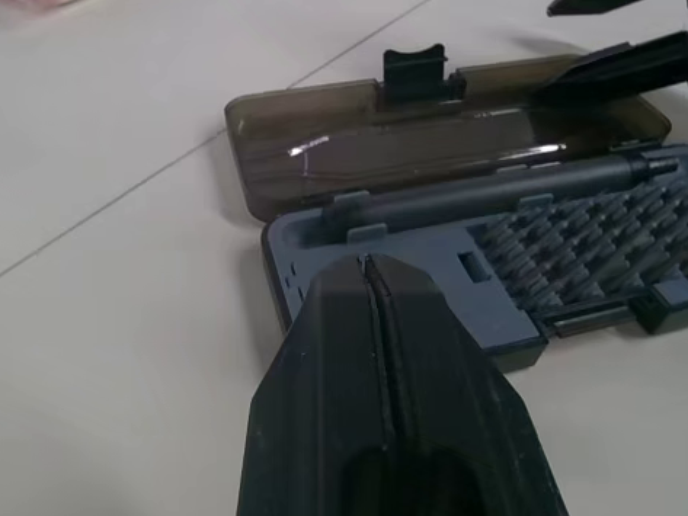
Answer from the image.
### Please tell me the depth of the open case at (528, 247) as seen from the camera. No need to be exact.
Estimated at 0.21 m.

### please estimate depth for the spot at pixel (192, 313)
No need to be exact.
The spot at pixel (192, 313) sits about 0.21 m away.

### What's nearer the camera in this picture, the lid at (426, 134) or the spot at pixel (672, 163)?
The nearer one is the spot at pixel (672, 163).

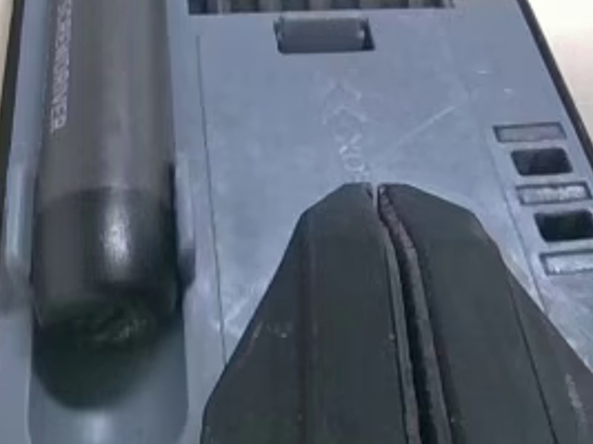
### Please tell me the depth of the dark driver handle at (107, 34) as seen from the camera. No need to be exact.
Estimated at 0.12 m.

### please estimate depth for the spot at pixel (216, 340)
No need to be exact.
The spot at pixel (216, 340) sits about 0.10 m away.

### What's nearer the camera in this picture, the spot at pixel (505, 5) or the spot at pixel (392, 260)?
The nearer one is the spot at pixel (392, 260).

